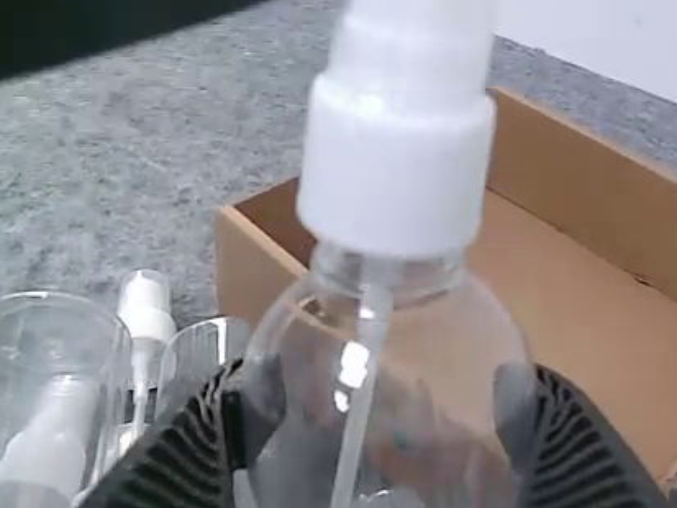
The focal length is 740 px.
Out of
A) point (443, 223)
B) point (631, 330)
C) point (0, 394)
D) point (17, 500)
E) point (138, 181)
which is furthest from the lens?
point (138, 181)

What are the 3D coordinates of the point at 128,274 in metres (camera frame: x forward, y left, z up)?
(0.306, 0.082, -0.008)

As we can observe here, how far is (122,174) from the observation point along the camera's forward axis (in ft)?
1.247

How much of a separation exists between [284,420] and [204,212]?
266mm

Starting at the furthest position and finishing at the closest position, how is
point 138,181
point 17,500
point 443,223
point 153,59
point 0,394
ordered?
point 153,59 → point 138,181 → point 0,394 → point 17,500 → point 443,223

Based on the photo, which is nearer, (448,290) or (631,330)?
(448,290)

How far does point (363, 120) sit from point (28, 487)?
194 millimetres

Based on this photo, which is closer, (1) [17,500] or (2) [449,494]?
(2) [449,494]

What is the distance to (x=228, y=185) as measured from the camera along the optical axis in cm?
38.4

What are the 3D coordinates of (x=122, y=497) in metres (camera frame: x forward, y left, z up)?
(0.094, 0.026, -0.029)

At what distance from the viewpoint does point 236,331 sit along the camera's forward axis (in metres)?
0.281

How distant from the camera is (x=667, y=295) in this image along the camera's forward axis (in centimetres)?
32.7

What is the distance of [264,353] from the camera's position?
11.2cm

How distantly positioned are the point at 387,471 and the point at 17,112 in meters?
0.375

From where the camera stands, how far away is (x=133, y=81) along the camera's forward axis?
45.3 centimetres

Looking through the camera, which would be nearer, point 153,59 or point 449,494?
point 449,494

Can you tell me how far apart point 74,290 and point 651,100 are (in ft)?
1.247

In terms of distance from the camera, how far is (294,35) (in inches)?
20.43

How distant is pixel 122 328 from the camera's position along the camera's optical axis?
0.281 m

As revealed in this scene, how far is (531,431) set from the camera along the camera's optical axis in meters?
0.107

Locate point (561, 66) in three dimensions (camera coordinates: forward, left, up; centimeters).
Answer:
(51.3, -15.9, 13.5)

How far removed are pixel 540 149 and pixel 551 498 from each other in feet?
0.894

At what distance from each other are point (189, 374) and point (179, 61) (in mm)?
268
